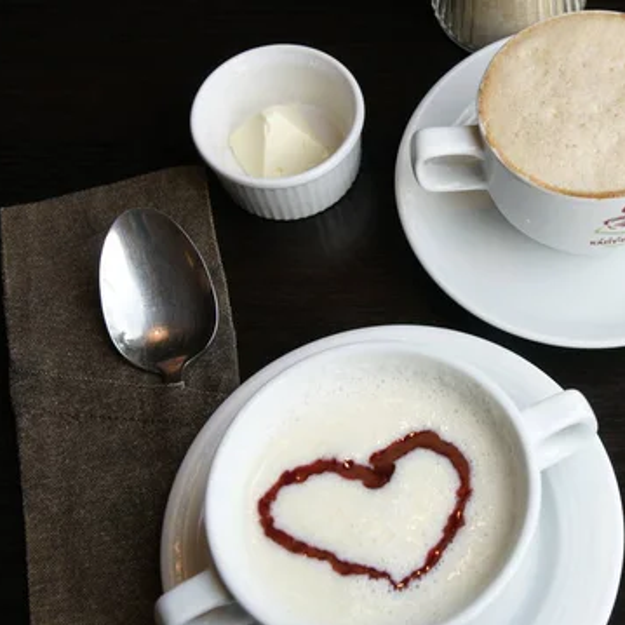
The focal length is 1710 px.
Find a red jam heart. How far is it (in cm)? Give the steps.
Location: (373, 481)
Opposite edges: (262, 528), (470, 479)
Size in the image = √((470 − 262)² + (528 − 479)²) = 214 px
Physical size ≈ 7.4 cm
Depth = focal length × physical size ÷ size in the image = 1710 × 7.4 ÷ 214 = 59.1 cm
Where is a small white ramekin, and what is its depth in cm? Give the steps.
Location: (274, 89)
Opposite edges: (242, 53), (322, 209)
Size in the image = √((322 − 242)² + (209 − 53)²) = 175 px
Physical size ≈ 7.4 cm
Depth = focal length × physical size ÷ size in the image = 1710 × 7.4 ÷ 175 = 72.3 cm
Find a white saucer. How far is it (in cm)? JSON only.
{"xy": [604, 281], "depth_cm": 68.8}
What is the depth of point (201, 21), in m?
0.784
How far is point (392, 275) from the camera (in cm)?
71.4
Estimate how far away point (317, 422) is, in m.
0.601
